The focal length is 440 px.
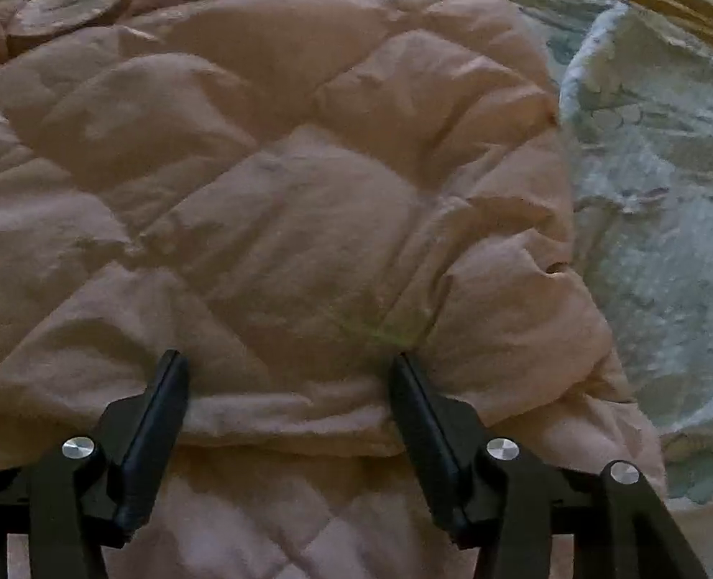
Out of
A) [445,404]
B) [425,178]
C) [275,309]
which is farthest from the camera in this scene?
[425,178]

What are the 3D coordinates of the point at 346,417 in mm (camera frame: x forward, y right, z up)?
(110, -2, -33)

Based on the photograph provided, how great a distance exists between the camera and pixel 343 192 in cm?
13.1

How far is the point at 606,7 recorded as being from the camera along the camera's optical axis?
0.272 metres

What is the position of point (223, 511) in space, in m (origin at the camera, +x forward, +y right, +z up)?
(0.104, -0.033, -0.060)

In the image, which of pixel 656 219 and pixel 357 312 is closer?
pixel 357 312

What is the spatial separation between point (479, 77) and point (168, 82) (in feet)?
0.386

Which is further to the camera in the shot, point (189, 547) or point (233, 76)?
point (233, 76)

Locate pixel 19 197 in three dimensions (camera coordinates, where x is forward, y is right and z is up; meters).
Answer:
(0.120, -0.118, 0.031)

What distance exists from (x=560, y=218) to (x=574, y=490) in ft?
0.279

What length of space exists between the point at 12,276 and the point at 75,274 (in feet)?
0.078

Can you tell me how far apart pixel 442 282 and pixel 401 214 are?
2.5cm

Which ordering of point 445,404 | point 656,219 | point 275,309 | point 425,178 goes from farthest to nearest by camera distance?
point 656,219 > point 425,178 > point 275,309 > point 445,404

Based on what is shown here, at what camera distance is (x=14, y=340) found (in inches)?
4.10

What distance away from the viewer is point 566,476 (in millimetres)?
79

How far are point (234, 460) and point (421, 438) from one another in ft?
0.171

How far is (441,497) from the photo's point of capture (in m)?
0.078

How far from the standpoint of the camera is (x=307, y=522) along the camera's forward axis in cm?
10.4

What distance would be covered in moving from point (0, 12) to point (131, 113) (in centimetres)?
25.5

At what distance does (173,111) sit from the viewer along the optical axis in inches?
5.44

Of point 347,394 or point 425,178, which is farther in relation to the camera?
point 425,178

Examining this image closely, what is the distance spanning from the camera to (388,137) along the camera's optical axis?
14.3 centimetres

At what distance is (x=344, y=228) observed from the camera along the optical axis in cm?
12.5
